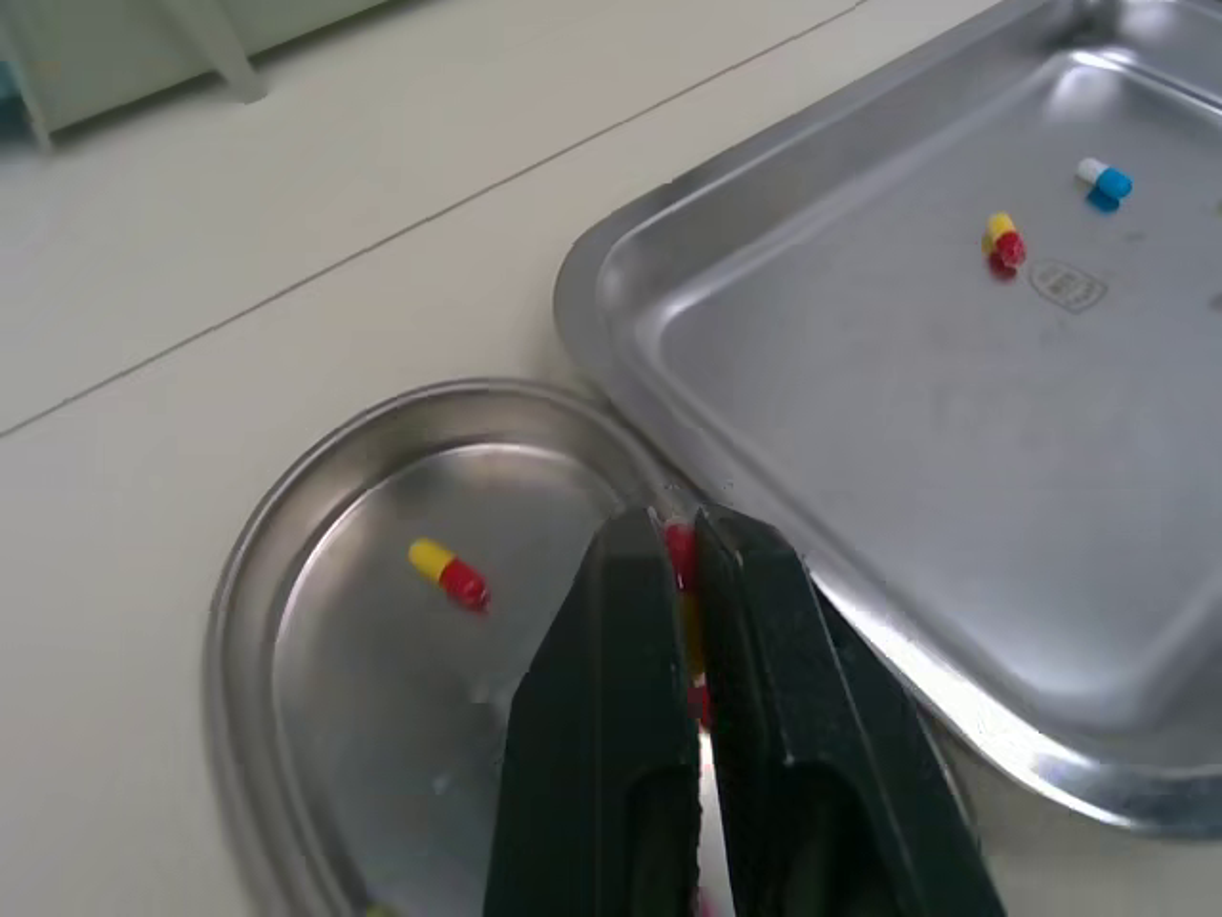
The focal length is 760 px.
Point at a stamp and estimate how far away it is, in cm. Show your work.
Location: (1068, 287)
Opposite edges: (1028, 270), (1098, 300)
Apparent size = √((1098 − 1028)² + (300 − 270)²) = 76 px
Actual size ≈ 2.3 cm
Depth = focal length × actual size / apparent size = 760 × 2.3 / 76 = 23.0 cm
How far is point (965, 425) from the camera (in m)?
0.216
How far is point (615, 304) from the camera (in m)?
0.225
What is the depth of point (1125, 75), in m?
0.313
